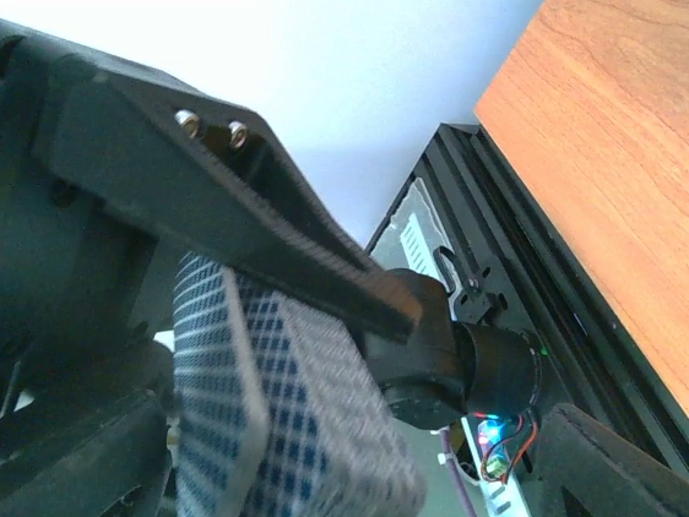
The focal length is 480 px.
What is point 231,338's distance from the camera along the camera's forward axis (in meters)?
0.079

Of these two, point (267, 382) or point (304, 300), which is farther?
point (304, 300)

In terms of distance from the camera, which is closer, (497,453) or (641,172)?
(641,172)

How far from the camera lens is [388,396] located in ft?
0.889

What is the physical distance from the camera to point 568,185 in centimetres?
34.6

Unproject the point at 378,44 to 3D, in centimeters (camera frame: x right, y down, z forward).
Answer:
(3.4, -21.2, 47.2)

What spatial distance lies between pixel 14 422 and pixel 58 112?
7.3 cm

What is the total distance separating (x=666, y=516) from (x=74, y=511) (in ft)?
0.255

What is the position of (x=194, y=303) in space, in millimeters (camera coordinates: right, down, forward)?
(-31, 9, 101)

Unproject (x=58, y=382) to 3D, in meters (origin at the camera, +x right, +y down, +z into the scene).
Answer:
(-0.075, 0.032, 0.126)

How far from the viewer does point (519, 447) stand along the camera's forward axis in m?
0.330

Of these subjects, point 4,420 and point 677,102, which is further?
point 677,102

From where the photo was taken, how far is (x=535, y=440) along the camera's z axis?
1.050ft

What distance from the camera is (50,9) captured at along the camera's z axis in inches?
16.15

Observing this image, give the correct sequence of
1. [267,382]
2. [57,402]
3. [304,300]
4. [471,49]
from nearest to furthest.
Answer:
[267,382] → [304,300] → [57,402] → [471,49]

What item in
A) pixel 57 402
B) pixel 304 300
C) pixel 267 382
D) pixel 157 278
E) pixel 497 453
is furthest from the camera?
pixel 497 453

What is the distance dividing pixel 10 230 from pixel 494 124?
422 mm

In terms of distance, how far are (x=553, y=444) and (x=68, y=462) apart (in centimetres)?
8.0

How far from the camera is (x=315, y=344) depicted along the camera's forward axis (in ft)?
0.257

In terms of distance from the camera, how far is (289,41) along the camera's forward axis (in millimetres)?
462

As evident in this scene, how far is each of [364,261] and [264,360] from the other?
3.8 centimetres

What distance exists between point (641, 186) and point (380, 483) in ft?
0.999

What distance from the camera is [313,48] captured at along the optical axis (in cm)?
46.9
